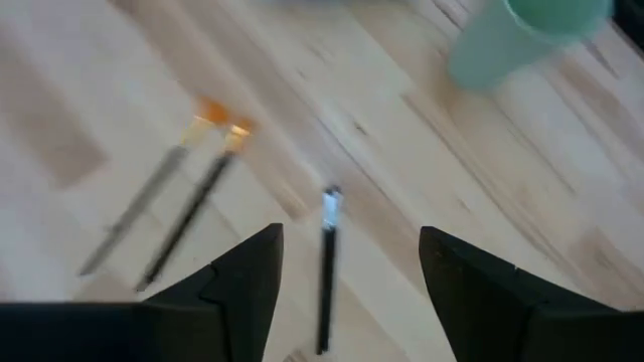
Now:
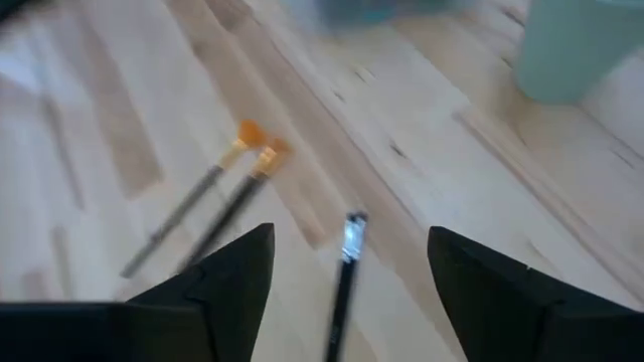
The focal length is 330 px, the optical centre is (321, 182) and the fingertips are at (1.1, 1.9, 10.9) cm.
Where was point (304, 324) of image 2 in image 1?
[297, 289]
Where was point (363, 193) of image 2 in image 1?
[334, 167]
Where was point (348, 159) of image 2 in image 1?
[317, 136]
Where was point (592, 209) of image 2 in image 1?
[497, 174]
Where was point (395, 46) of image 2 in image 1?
[347, 25]
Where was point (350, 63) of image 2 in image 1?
[307, 40]
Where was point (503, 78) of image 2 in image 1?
[437, 66]
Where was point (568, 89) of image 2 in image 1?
[485, 81]
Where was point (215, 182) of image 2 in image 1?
[179, 163]
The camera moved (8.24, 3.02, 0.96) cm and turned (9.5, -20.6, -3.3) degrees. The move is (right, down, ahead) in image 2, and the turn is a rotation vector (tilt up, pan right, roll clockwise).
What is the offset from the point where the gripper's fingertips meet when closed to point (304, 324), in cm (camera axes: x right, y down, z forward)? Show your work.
Match in image 1: (297, 289)
Lens distortion: small
With the camera's turn undone = (297, 289) rotated by (-9.5, 20.6, 3.3) degrees = (413, 361)
Disparity in x = 413 - 304 = 109 px
Pixels from centre = 413 - 321 = 92 px
Depth = (focal length * move right - pixels from centre * move ahead) / disparity = (330 * 8.24 - 92 * 0.96) / 109 = (2719.2 - 88.32) / 109 = 2630.88 / 109 = 24.1 cm
Right of the camera = (x - centre x) * depth / focal length = (304 - 321) * 24.1 / 330 = -1.2 cm
Down from the camera = (y - centre y) * depth / focal length = (324 - 182) * 24.1 / 330 = 10.4 cm
From the fingertips = (right, down, depth) - fingertips = (-1.2, 10.4, 24.1) - (1.1, 1.9, 10.9) = (-2.3, 8.5, 13.2) cm
Between the fingers? no
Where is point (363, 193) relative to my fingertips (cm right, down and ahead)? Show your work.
Match in image 1: (334, 167)
Lens distortion: small
With the camera's turn undone = (334, 167) rotated by (-9.5, 20.6, 3.3) degrees = (460, 228)
Disparity in x = 460 - 363 = 97 px
Pixels from centre = 460 - 321 = 139 px
Depth = (focal length * move right - pixels from centre * move ahead) / disparity = (330 * 8.24 - 139 * 0.96) / 97 = (2719.2 - 133.44) / 97 = 2585.76 / 97 = 26.7 cm
Right of the camera = (x - centre x) * depth / focal length = (363 - 321) * 26.7 / 330 = 3.4 cm
Down from the camera = (y - centre y) * depth / focal length = (193 - 182) * 26.7 / 330 = 0.9 cm
From the fingertips = (right, down, depth) - fingertips = (3.4, 0.9, 26.7) - (1.1, 1.9, 10.9) = (2.3, -1.0, 15.8) cm
Between the fingers? no
